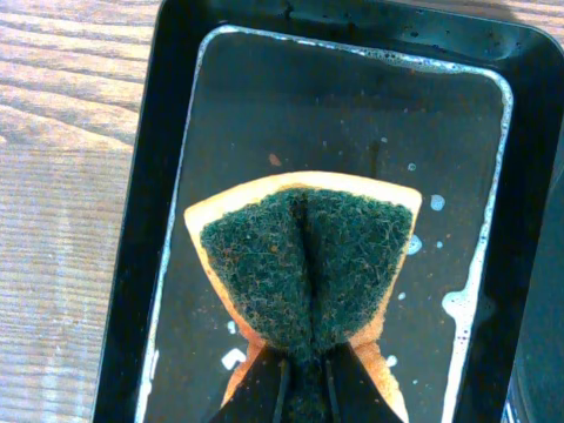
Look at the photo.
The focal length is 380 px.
How far is the wet rectangular tray located at 532,176 from me, looking through this camera?
Answer:
Roughly 172 mm.
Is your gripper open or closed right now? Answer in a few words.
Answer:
Closed, pinching something.
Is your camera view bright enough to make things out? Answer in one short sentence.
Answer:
Yes, the scene is brightly lit and easy to make out.
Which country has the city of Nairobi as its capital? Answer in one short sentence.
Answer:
Nairobi is the capital of Kenya.
I need to know which is nearer the camera, point 522,139 or the folded green-and-orange sponge located at 309,264.
Answer:
The folded green-and-orange sponge located at 309,264.
is point 131,240 closer than 110 mm to the camera
Answer:
No.
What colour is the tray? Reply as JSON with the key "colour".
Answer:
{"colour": "black"}
